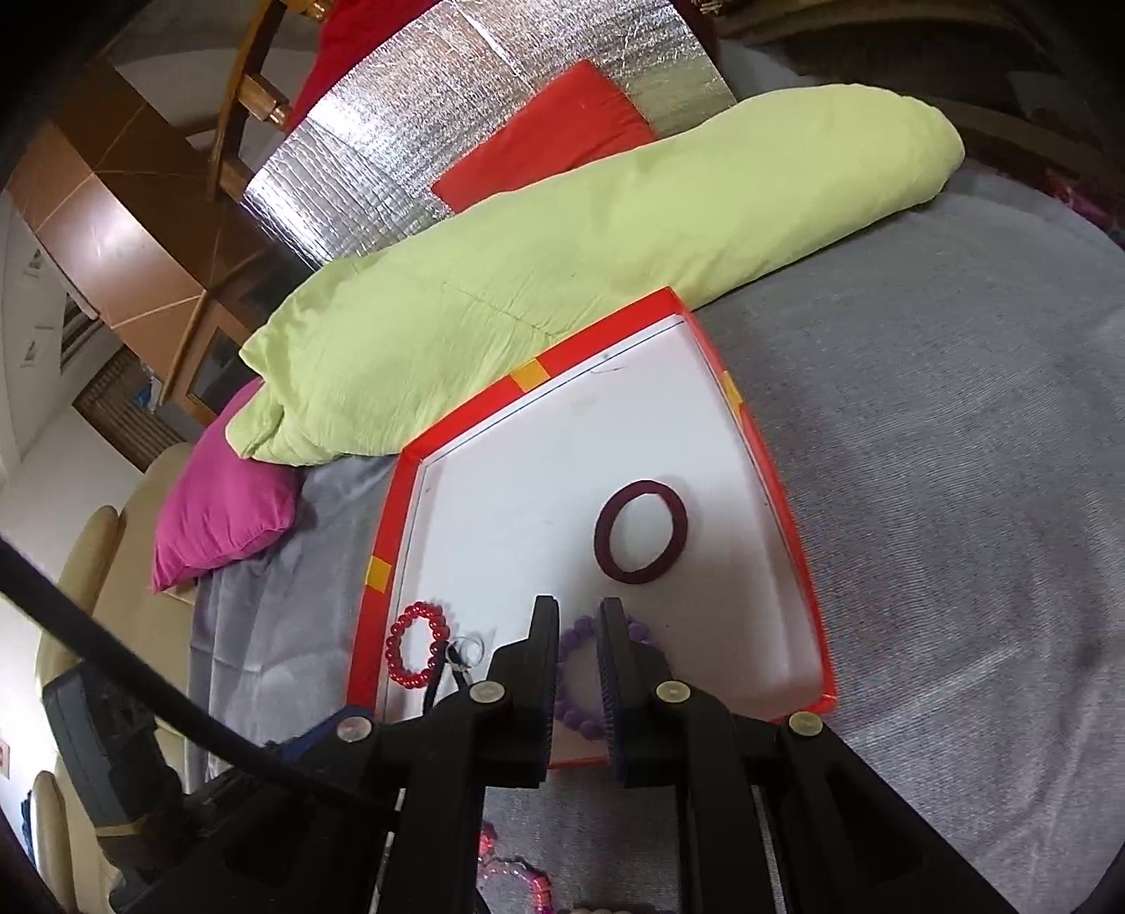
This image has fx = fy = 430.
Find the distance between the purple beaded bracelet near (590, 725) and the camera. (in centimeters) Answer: It's about 15.9 cm away.
